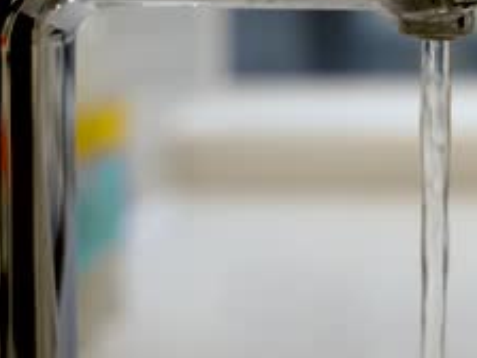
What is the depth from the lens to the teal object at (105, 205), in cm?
105.8
